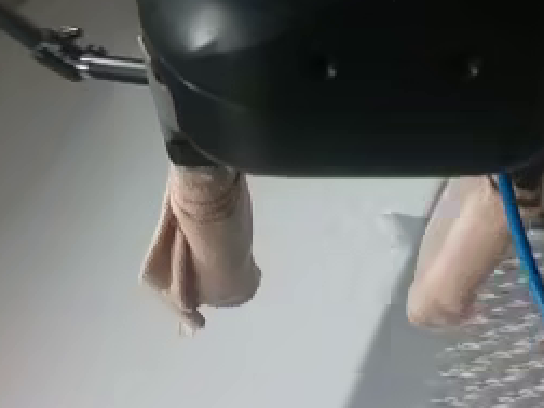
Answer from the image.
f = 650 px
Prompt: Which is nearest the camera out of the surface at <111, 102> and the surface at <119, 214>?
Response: surface at <119, 214>

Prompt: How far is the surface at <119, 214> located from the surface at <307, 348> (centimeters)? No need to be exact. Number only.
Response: 25

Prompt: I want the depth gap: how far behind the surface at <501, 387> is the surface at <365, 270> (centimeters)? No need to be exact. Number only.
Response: 9

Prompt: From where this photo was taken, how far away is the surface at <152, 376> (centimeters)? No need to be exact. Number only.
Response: 48

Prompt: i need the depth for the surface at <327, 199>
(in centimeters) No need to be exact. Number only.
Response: 56

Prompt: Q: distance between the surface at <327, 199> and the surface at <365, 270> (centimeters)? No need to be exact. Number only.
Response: 9

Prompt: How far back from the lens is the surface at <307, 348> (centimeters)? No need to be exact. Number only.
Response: 46

